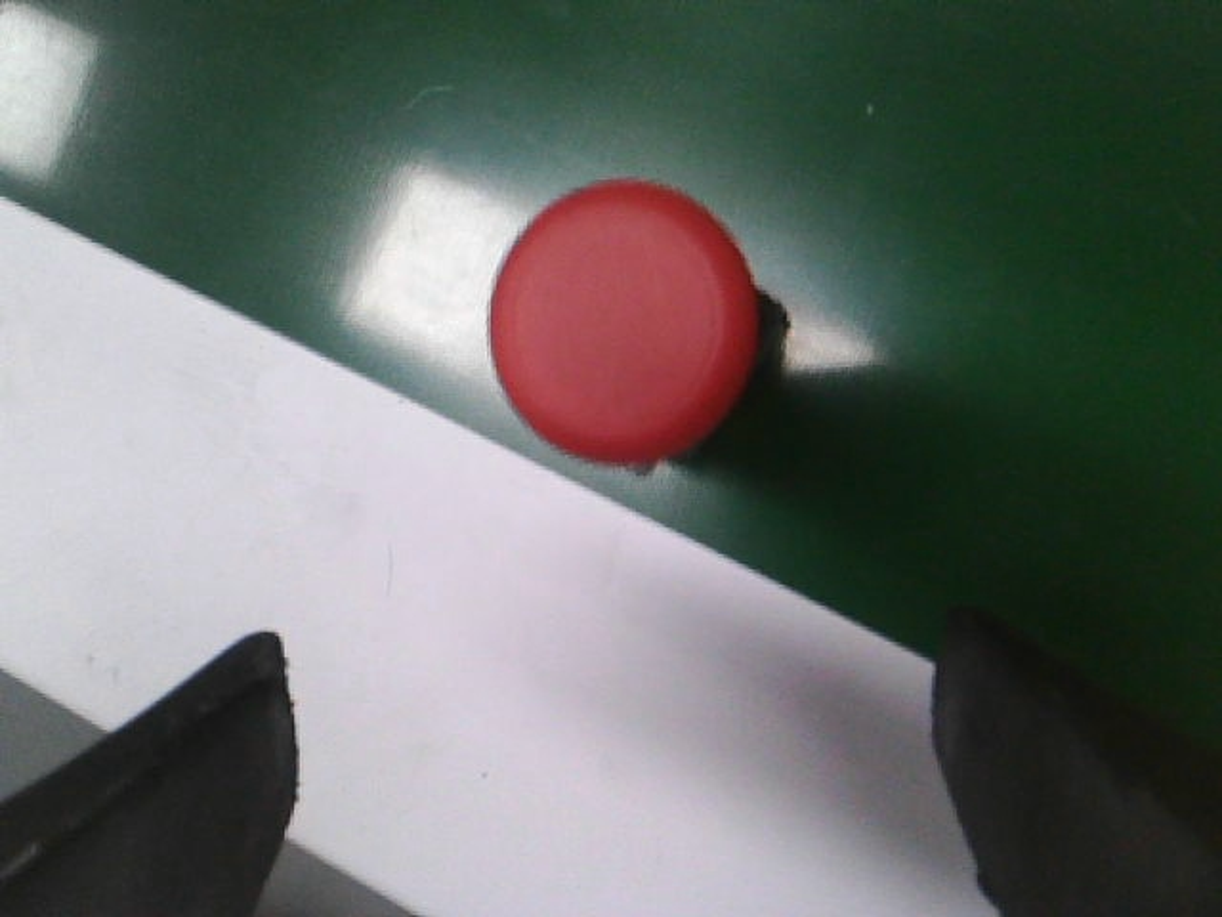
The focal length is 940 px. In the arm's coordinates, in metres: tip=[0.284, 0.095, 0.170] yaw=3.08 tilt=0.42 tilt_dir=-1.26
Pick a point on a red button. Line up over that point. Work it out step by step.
Red button: pixel (625, 316)
Going straight down, the gripper lands at: (712, 563)
Gap right in the image ≈ 0.003 m
Gap up in the image ≈ 0.045 m
Image right, in the arm's axes = (cos(yaw), sin(yaw)) = (cos(3.08), sin(3.08)) = (-0.998, 0.062)
Image up, in the arm's axes = (-sin(yaw), cos(yaw)) = (-0.062, -0.998)
Move = gap right × image right + gap up × image up = 0.003 × (-0.998, 0.062) + 0.045 × (-0.062, -0.998) = (-0.006, -0.045) m
New position = tip + move = (0.284, 0.095) + (-0.006, -0.045) = (0.278, 0.050) m
Distance to move = √((-0.006)² + (-0.045)²) = 0.045 m
Lined up before moving (within 0.02 m)? 0.045 ≥ 0.02, so no
